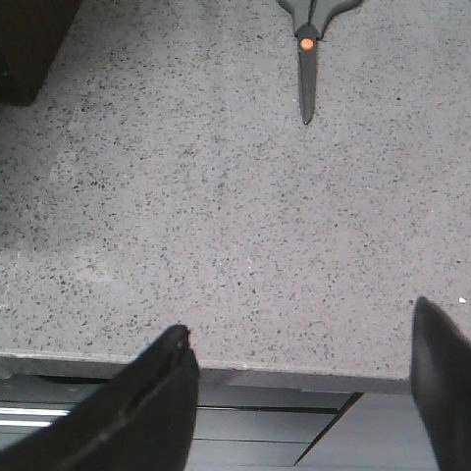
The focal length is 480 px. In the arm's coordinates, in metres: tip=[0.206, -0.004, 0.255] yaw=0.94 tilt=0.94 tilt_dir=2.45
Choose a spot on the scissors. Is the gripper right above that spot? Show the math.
Scissors: at (305, 28)
Where the gripper would land: (285, 452)
Gap right in the picture: about 0.014 m
Gap up in the picture: about 0.318 m
Picture right, in the arm's axes = (cos(yaw), sin(yaw)) = (cos(0.94), sin(0.94)) = (0.590, 0.808)
Picture up, in the arm's axes = (-sin(yaw), cos(yaw)) = (-0.808, 0.590)
Move = gap right * picture right + gap up * picture up = 0.014 * (0.590, 0.808) + 0.318 * (-0.808, 0.590) = (-0.249, 0.199) m
Target = tip + move = (0.206, -0.004) + (-0.249, 0.199) = (-0.043, 0.195) m
Length of the move = sqrt((-0.249)^2 + 0.199^2) = 0.319 m
Lined up (within 0.02 m)? 0.319 >= 0.02, so no
